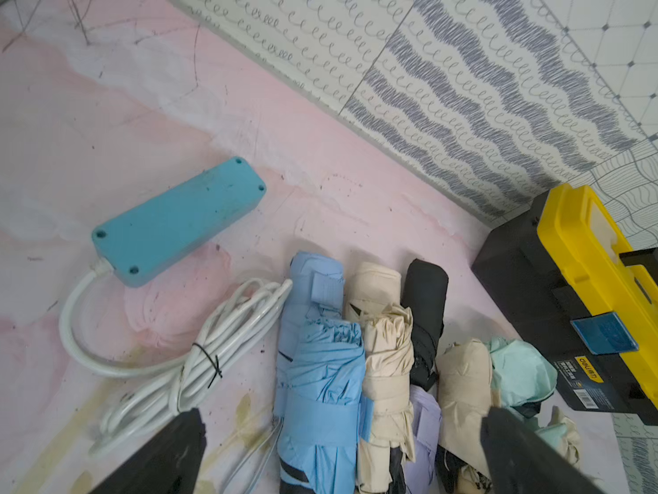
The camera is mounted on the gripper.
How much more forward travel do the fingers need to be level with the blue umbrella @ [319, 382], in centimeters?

Approximately 11.1 centimeters.

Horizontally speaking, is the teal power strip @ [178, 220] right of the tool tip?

no

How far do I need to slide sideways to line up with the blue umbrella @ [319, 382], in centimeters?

Maybe 1.9 centimeters to the left.

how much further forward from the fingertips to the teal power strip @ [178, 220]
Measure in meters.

Still 0.194 meters.

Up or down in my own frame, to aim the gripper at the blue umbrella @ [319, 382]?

It's down.

